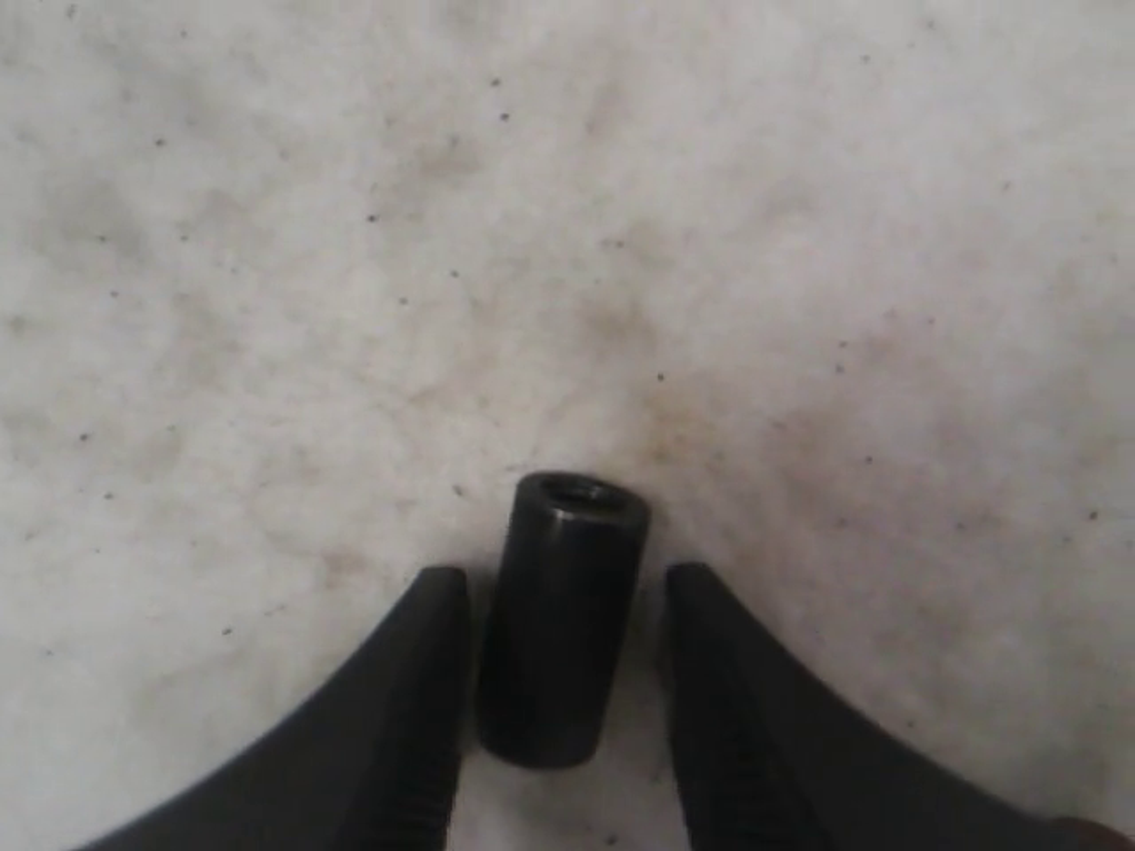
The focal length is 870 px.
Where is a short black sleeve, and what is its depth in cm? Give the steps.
Position in the image: (559, 610)
Edge pixels: (524, 766), (589, 478)
Apparent size = sqrt((589 - 524)**2 + (766 - 478)**2) = 295 px
Real size ~ 3.7 cm
Depth = focal length * real size / apparent size = 870 * 3.7 / 295 = 10.9 cm
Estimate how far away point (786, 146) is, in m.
0.111
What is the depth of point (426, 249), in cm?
11.5
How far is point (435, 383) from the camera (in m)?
0.118
